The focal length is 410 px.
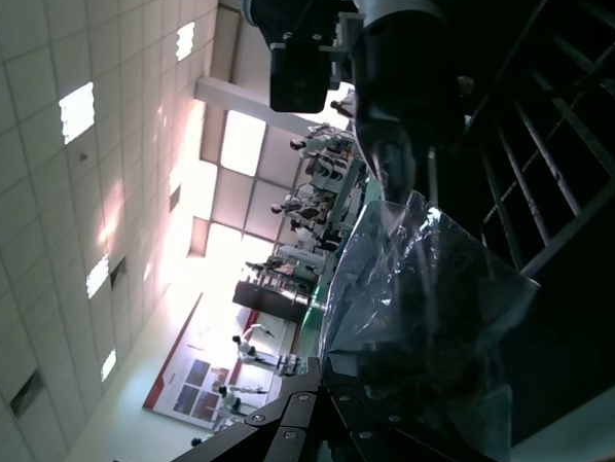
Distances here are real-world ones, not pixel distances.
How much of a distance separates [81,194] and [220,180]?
4.161m

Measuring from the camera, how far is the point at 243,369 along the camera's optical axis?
25.708 feet

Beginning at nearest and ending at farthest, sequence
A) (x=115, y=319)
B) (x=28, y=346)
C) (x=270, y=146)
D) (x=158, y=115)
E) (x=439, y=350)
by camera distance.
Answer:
1. (x=439, y=350)
2. (x=28, y=346)
3. (x=158, y=115)
4. (x=115, y=319)
5. (x=270, y=146)

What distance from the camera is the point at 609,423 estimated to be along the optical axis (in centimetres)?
38.3

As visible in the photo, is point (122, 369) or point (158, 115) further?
point (122, 369)

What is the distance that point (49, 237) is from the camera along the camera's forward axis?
4.569 metres

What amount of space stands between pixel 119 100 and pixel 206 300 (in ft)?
16.344

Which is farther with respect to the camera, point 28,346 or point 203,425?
point 203,425

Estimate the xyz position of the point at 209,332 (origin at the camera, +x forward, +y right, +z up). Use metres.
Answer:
(8.396, -2.039, -2.114)

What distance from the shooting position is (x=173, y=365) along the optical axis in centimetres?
785.1

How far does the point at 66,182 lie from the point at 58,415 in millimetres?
3784

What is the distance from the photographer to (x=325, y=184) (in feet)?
14.554

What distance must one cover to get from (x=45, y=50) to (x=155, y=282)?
566.9 centimetres

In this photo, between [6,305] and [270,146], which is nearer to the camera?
[6,305]

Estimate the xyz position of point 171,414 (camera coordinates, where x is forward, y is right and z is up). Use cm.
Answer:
(727.4, -245.9, -330.6)

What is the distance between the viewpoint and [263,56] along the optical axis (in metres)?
7.482

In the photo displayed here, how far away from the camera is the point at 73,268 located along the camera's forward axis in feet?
17.275

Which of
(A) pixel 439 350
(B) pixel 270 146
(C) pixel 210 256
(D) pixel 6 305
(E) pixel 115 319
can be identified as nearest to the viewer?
(A) pixel 439 350

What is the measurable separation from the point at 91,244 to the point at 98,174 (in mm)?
1029

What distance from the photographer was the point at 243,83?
309.60 inches

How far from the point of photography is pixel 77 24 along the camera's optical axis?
3936mm

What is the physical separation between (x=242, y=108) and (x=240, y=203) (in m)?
2.383

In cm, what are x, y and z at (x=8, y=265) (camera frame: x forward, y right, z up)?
(402.4, -302.7, -35.5)
